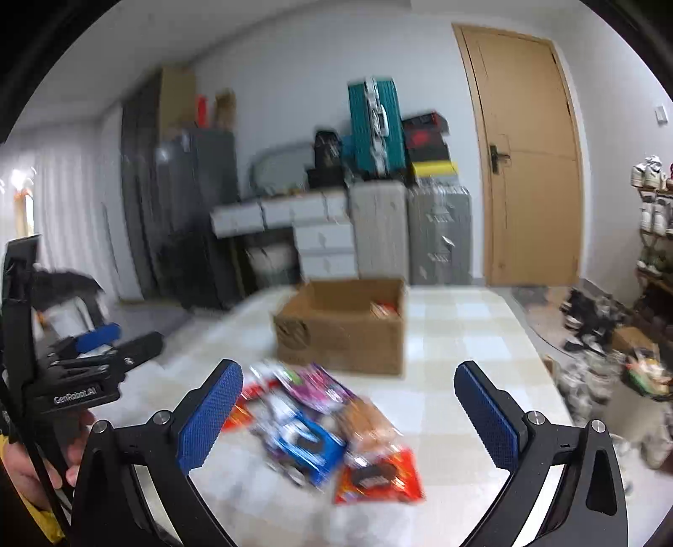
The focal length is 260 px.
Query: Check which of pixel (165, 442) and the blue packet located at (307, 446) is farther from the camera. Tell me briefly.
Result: It would be the blue packet located at (307, 446).
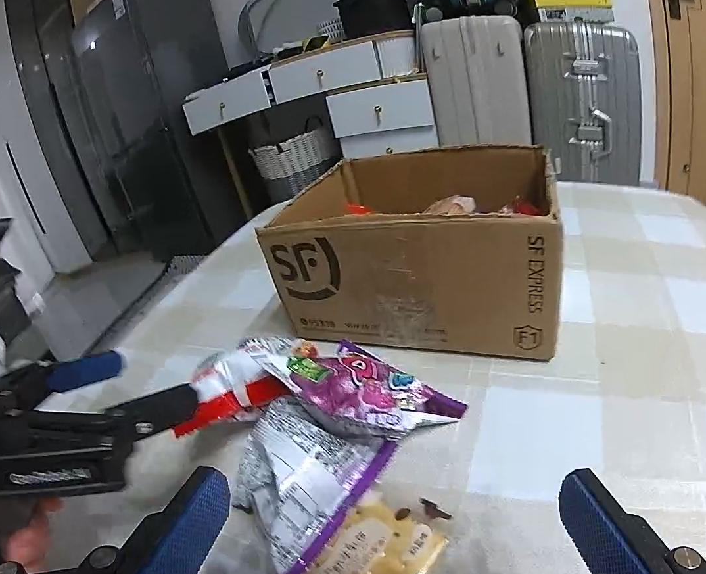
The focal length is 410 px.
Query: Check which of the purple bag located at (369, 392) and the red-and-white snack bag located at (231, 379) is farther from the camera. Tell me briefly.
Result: It would be the red-and-white snack bag.
